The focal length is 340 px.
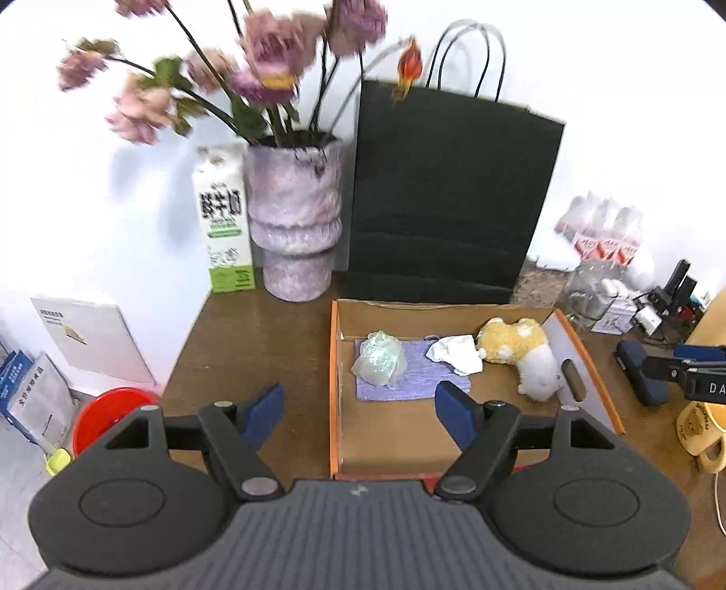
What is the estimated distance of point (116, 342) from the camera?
756 mm

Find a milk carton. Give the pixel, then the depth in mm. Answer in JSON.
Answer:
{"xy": [223, 218], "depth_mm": 434}

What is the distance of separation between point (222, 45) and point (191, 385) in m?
0.469

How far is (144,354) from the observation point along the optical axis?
2.588ft

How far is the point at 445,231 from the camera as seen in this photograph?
1.408ft

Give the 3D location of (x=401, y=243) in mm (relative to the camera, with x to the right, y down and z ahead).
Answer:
(54, -79, 444)

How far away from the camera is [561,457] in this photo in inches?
2.44

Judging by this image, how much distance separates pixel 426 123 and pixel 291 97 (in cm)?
15.9

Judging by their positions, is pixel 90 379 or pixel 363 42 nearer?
pixel 363 42

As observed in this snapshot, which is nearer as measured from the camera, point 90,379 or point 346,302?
point 346,302

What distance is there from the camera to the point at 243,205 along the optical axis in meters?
0.432

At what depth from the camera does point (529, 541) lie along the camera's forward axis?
0.040 metres

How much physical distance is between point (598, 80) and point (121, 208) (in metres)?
0.868

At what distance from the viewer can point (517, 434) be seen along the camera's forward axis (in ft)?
0.284

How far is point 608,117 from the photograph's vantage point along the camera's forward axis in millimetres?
382

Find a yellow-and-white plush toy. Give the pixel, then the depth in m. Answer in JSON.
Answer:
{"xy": [521, 349], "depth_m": 0.404}

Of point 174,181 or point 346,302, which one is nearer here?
point 346,302

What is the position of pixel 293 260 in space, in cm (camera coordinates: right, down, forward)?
(-9.3, -5.9, 46.3)

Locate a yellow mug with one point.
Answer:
(703, 430)

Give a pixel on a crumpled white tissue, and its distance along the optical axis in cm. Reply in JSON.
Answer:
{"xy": [456, 354], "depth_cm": 40.4}

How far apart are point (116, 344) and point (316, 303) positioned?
67.3cm

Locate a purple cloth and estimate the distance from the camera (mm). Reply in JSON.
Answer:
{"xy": [418, 386], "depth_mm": 395}
